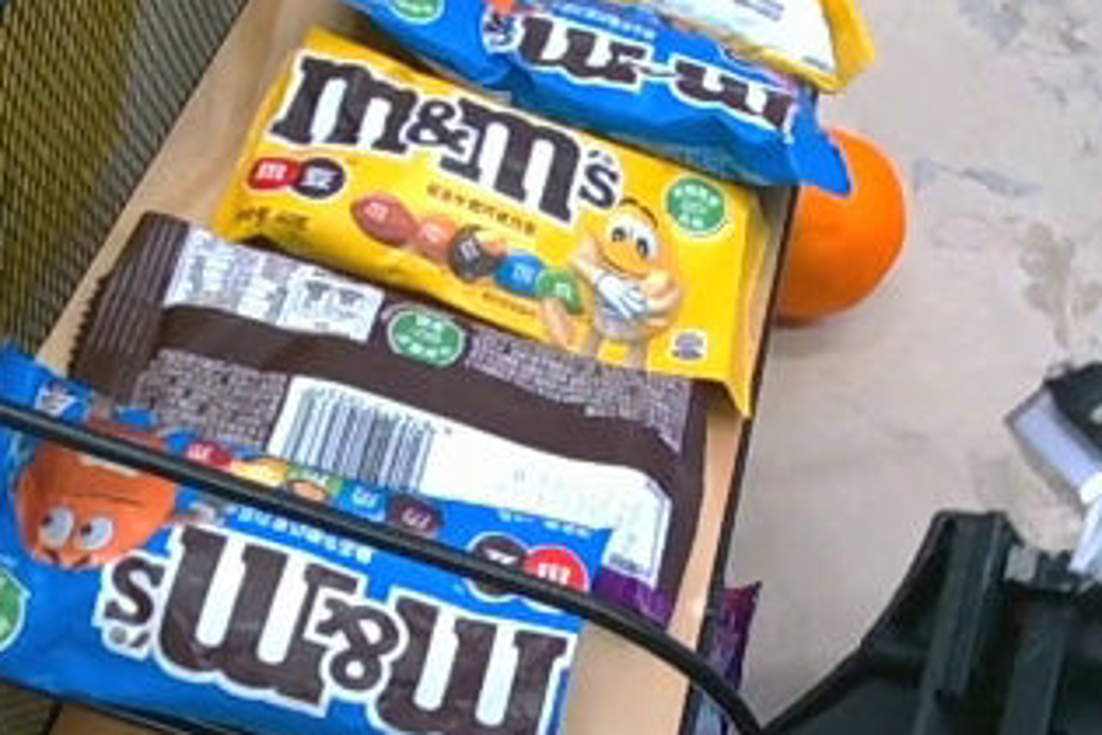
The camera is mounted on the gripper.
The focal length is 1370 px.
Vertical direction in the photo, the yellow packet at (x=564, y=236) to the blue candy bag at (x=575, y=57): up.
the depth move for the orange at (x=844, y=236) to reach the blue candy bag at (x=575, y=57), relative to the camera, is closer
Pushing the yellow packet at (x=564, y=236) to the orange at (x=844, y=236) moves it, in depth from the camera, farther
